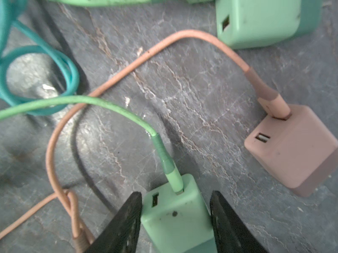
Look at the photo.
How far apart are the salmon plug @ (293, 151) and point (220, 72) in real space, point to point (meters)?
About 0.07 meters apart.
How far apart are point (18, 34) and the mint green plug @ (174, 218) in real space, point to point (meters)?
About 0.13 meters apart.
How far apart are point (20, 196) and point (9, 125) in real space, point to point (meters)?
About 0.05 meters apart.
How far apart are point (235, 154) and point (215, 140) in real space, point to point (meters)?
About 0.02 meters apart.
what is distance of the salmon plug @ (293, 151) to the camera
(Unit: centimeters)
The camera is 8 centimeters from the salmon plug @ (293, 151).
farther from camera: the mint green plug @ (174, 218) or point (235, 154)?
Point (235, 154), it's more distant.
